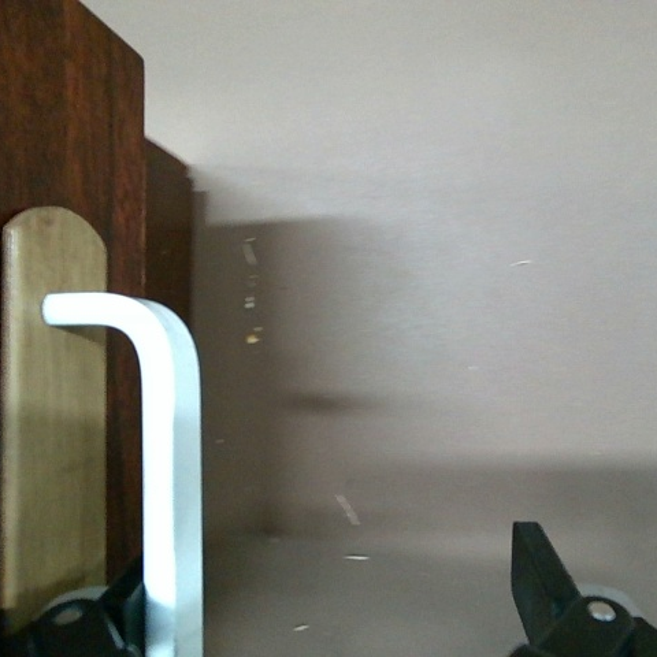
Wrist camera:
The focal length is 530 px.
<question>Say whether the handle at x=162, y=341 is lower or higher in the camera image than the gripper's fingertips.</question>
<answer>higher</answer>
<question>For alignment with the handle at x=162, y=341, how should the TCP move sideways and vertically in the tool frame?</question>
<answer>left by 39 mm; up by 65 mm</answer>
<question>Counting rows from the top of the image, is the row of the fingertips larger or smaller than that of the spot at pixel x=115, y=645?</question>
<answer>smaller</answer>
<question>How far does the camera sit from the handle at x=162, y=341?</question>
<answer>~115 mm</answer>
